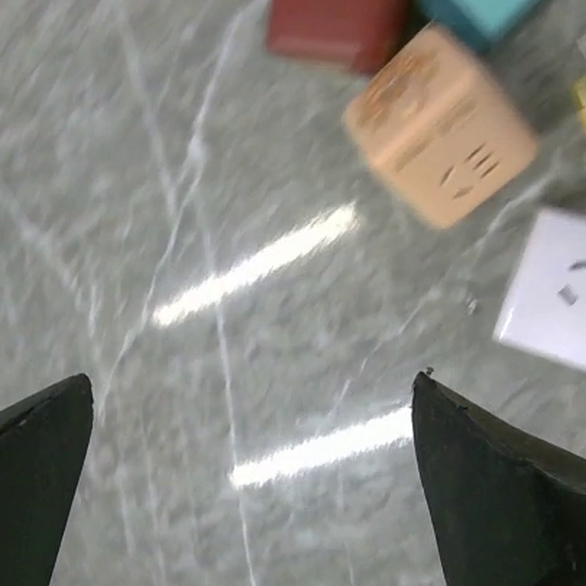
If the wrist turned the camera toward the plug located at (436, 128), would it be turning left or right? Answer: Right
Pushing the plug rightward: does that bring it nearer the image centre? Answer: No
